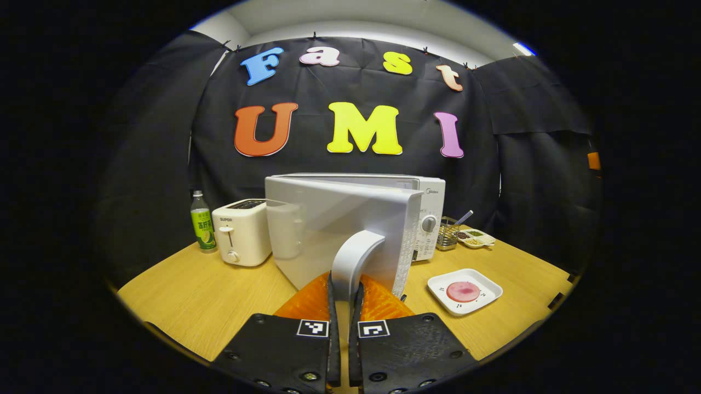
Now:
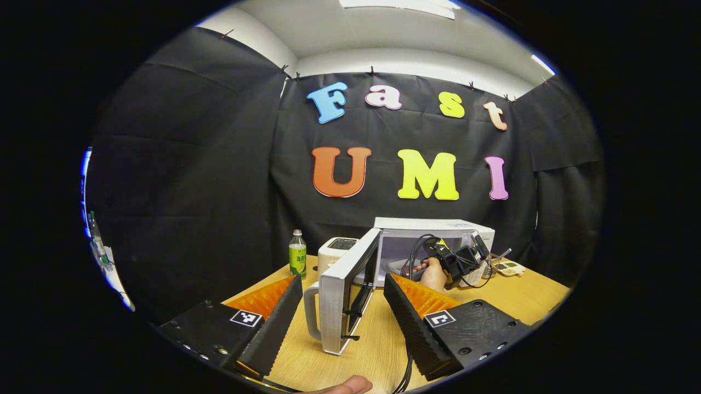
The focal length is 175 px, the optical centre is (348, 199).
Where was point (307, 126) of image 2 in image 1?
[235, 90]
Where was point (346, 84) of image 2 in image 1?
[283, 48]
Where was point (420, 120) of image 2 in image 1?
[359, 75]
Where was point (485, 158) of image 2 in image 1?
[434, 114]
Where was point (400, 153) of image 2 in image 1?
[331, 106]
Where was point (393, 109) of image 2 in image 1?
[329, 65]
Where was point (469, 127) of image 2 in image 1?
[417, 84]
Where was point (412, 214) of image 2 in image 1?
[344, 170]
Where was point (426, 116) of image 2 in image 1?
[366, 72]
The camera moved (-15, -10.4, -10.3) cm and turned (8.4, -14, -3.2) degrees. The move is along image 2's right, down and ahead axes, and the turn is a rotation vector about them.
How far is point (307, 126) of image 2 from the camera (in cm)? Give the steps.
In image 1: (235, 90)
Lens distortion: too large to triangulate
Depth by eye ~ 91.9 cm
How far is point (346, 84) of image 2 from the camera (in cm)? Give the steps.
In image 1: (283, 48)
Lens distortion: too large to triangulate
Depth by eye ~ 92.3 cm
